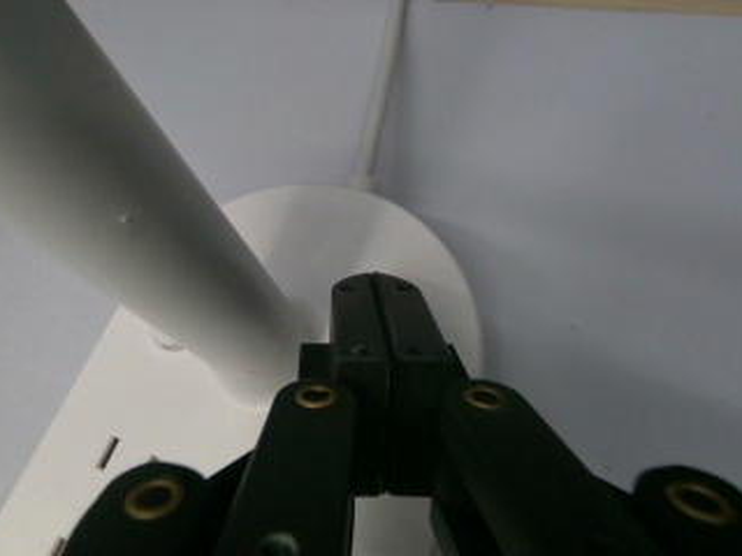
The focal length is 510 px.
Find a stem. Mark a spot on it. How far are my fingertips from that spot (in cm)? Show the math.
Where the fingertips would meet: at (359, 307), depth ≈ 11.2 cm
Stem: at (49, 174), depth ≈ 5.2 cm
Forward = object depth - fingertip depth = 5.2 - 11.2 = -6.0 cm
Right of the fingertips ≈ -3.7 cm
Down from the fingertips ≈ -1.7 cm
Total distance = √(forward² + right² + down²) = √((-6.0)² + (-3.7)² + (-1.7)²) = 7.3 cm
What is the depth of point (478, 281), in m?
0.150
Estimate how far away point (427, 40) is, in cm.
20.0
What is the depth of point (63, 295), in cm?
18.9
